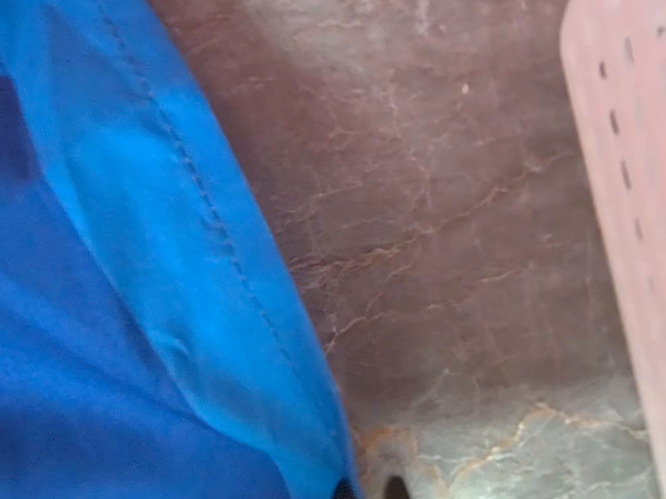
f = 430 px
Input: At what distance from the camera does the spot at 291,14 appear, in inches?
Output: Approx. 5.2 inches
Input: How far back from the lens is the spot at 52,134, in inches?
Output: Approx. 4.5 inches
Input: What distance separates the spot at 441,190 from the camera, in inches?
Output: Approx. 5.0 inches
